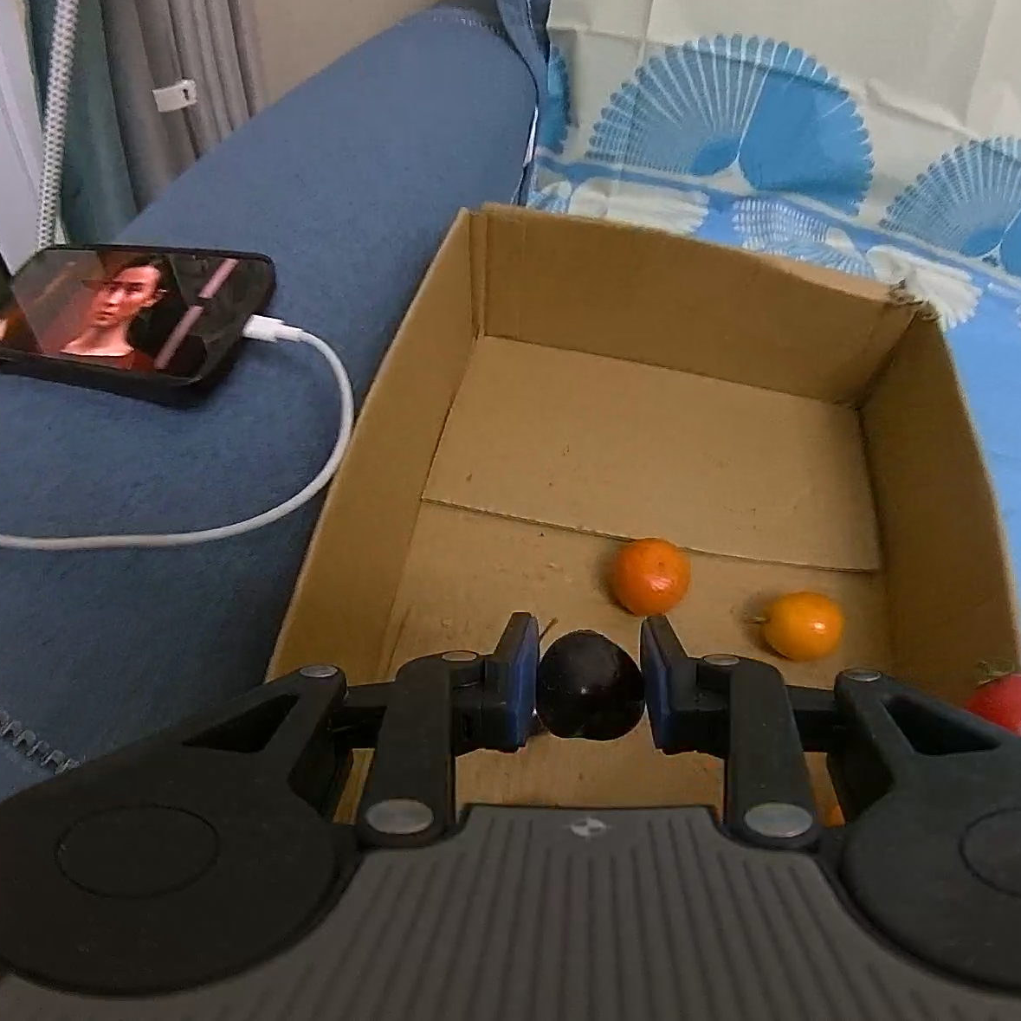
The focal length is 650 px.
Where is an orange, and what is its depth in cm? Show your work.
Position in the image: (651, 573)
Edge pixels: (610, 582), (689, 571)
Apparent span = sqrt((689 - 610)**2 + (582 - 571)**2) = 80 px
Physical span ~ 3.9 cm
Distance from the camera = focal length * physical span / apparent span = 650 * 3.9 / 80 = 31.7 cm
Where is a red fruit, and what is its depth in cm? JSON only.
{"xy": [1011, 702], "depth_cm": 14.2}
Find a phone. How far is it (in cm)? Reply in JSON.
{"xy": [145, 323], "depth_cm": 20.5}
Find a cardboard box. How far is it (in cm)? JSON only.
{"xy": [584, 385], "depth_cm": 39.5}
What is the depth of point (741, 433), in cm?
38.9
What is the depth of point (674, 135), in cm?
53.1
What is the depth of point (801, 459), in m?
0.383
